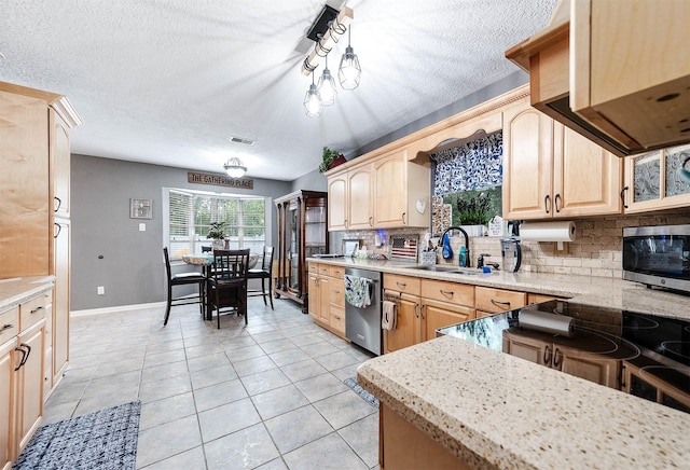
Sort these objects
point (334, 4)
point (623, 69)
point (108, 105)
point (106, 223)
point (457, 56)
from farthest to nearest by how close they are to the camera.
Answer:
1. point (106, 223)
2. point (108, 105)
3. point (457, 56)
4. point (334, 4)
5. point (623, 69)

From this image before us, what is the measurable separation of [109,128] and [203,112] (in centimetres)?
140

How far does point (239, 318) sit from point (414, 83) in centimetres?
371

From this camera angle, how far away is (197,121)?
3.27 m

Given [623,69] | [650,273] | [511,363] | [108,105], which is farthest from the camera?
[108,105]

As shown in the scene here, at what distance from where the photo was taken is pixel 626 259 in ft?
5.24

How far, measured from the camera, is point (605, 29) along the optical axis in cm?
35

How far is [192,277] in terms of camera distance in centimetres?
411

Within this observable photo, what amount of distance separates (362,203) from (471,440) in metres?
3.31

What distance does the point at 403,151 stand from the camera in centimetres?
301

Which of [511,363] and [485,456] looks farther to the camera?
[511,363]

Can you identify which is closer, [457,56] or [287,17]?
[287,17]

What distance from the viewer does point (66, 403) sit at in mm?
2045

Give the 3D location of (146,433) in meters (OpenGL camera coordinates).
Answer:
(-1.20, -1.20, -1.73)

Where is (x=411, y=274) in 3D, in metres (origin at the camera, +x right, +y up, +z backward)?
(0.55, -0.33, -2.38)

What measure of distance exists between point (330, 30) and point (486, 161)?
1.72 metres

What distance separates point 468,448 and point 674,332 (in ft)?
2.97

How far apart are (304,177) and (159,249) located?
116 inches

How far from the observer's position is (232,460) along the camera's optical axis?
1.52m

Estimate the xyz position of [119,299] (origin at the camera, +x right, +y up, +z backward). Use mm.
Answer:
(-3713, -1054, -4707)

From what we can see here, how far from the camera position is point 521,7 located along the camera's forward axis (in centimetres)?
172

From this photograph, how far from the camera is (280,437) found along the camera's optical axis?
170 centimetres
